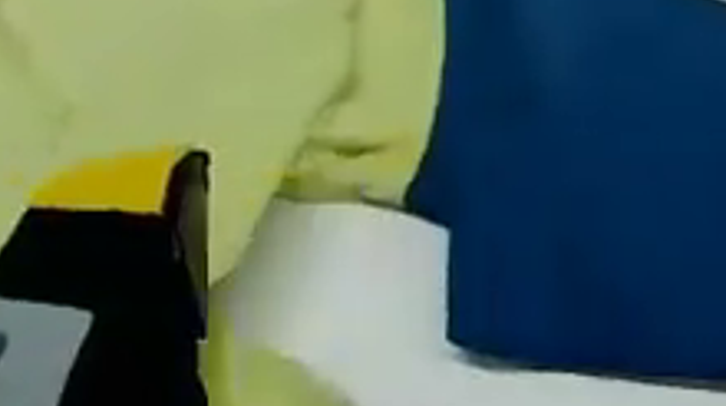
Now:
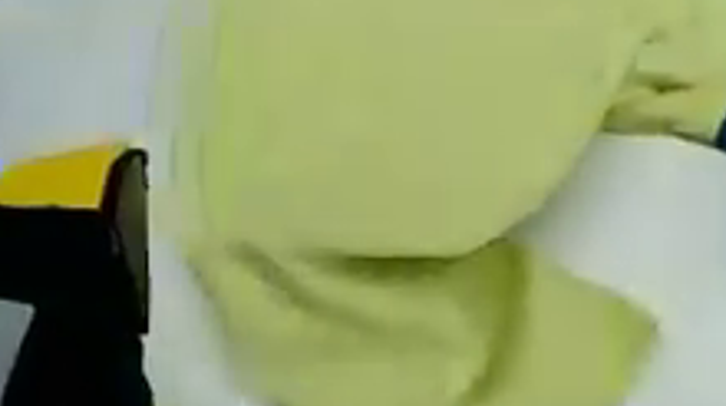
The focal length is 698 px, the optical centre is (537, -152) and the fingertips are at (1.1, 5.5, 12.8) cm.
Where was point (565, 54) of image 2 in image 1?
[260, 120]
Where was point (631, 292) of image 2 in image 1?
[319, 367]
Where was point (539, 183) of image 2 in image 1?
[220, 260]
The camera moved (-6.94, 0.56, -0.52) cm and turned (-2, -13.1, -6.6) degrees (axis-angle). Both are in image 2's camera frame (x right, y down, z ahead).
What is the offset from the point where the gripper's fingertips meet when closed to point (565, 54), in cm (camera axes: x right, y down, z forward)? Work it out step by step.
Match in image 1: (260, 120)
Lens distortion: too large to triangulate
Estimated depth ~ 25.6 cm
Right of the camera ~ 1.1 cm
Down from the camera ~ 7.8 cm
From the fingertips = (right, down, depth) - fingertips = (1.1, 7.8, 25.6) - (1.1, 5.5, 12.8) = (0.0, 2.3, 12.8) cm
Between the fingers? no
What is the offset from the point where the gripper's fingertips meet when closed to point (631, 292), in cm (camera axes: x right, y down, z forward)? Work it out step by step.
Match in image 1: (319, 367)
Lens distortion: too large to triangulate
Estimated depth ~ 17.8 cm
Right of the camera ~ 2.8 cm
Down from the camera ~ 13.3 cm
From the fingertips = (right, down, depth) - fingertips = (2.8, 13.3, 17.8) - (1.1, 5.5, 12.8) = (1.7, 7.8, 5.0) cm
Between the fingers? no
